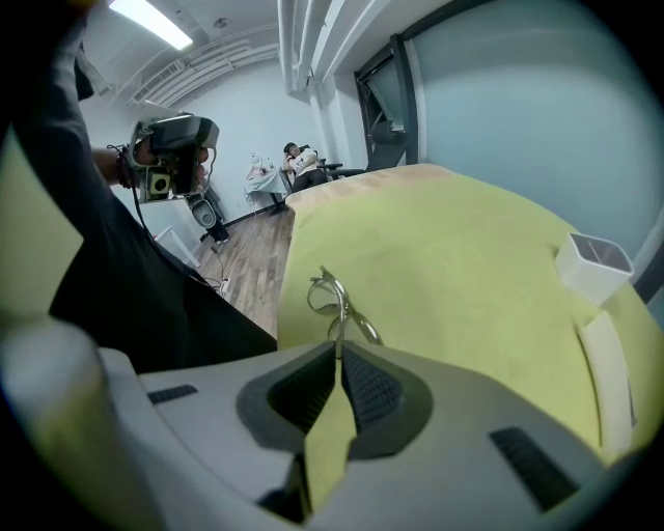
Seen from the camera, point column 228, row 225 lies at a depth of 282.8 cm.
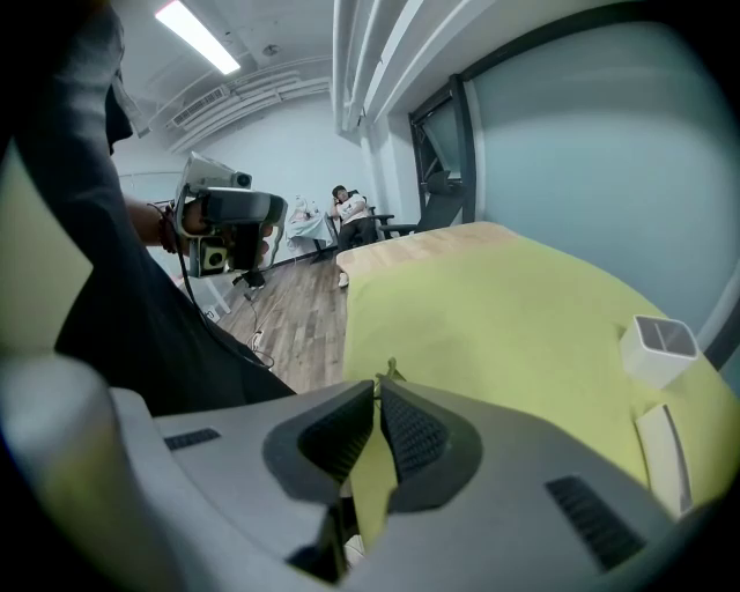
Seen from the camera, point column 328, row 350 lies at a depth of 123.4 cm.
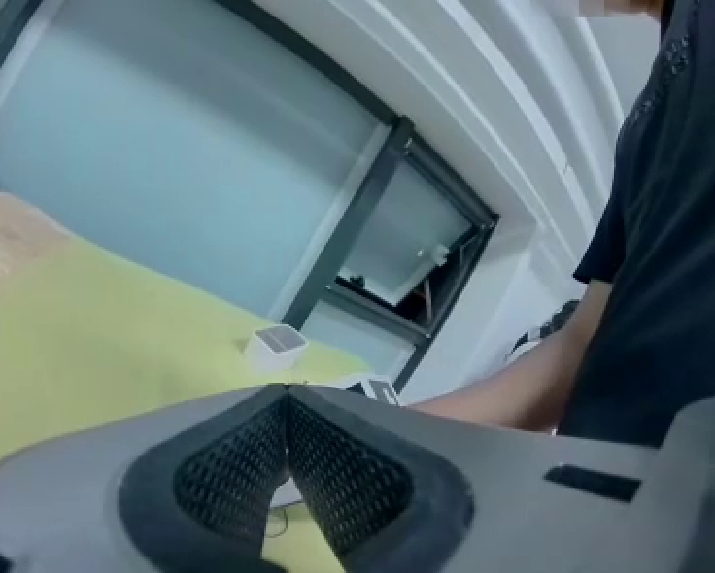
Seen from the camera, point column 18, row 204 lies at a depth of 41.2 cm.
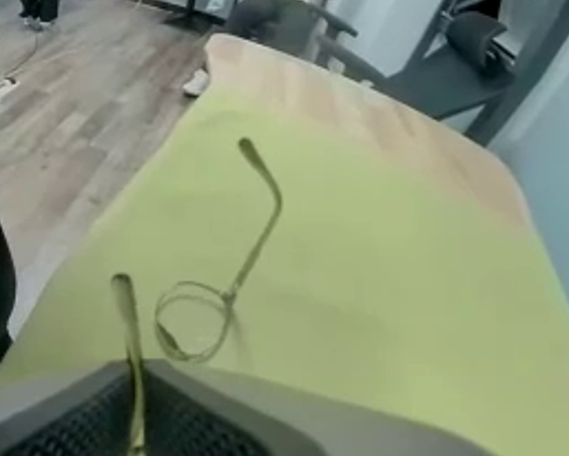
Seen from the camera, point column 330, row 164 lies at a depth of 46.3 cm.
